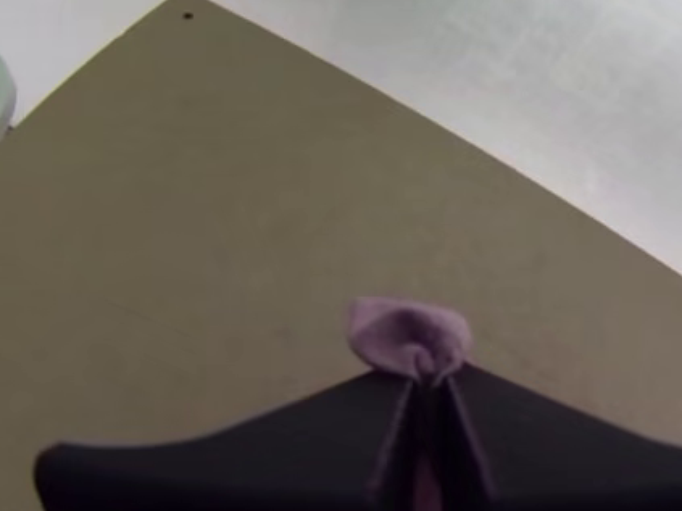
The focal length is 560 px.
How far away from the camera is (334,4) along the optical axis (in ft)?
1.183

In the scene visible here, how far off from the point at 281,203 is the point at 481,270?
0.400 feet

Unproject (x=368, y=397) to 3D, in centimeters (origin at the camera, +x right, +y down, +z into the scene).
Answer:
(0.4, 2.1, 8.0)

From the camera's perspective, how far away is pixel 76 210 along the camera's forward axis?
255 mm

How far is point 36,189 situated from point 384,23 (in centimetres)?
24.8

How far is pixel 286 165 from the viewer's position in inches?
12.30

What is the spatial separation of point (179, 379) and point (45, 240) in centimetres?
9.4

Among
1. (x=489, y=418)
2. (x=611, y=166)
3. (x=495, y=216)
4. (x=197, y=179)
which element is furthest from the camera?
(x=611, y=166)

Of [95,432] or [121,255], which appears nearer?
[95,432]

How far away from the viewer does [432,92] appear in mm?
388

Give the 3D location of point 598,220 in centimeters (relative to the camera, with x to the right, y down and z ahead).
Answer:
(19.0, -2.5, 38.1)

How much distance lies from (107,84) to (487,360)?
0.269 meters

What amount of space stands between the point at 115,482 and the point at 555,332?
0.309 metres

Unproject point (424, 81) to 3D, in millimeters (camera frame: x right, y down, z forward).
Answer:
(59, -125, 384)

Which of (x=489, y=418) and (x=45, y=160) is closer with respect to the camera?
(x=489, y=418)

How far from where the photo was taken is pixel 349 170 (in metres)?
0.327

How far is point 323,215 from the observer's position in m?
0.303

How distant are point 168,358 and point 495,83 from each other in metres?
0.279

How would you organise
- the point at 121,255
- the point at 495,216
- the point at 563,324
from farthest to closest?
the point at 495,216 > the point at 563,324 > the point at 121,255

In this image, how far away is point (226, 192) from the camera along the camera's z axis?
0.954 ft

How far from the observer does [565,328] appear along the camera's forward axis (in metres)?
0.317

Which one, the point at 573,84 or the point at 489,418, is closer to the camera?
the point at 489,418

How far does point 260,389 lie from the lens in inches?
9.55
